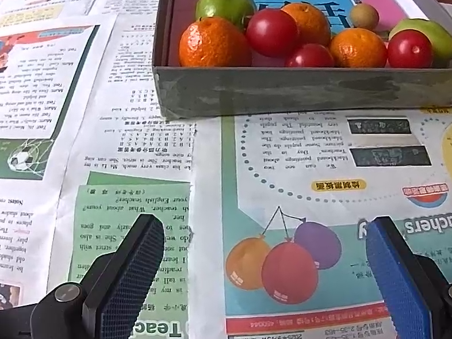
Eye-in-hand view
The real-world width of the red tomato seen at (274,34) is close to 3.0 cm.
